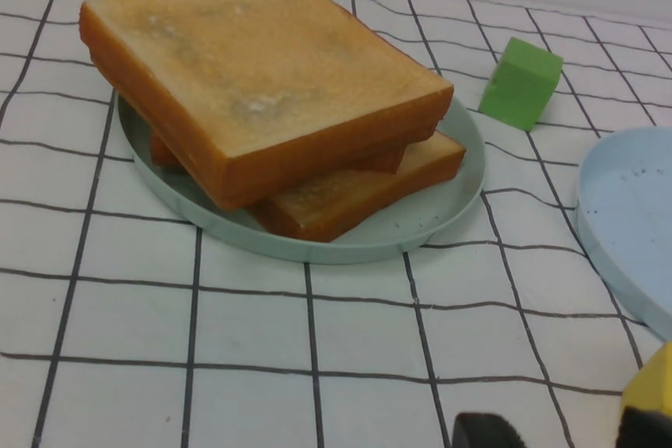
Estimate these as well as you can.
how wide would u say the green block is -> 35 mm
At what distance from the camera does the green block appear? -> 399 mm
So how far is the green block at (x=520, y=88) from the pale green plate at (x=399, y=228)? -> 138 mm
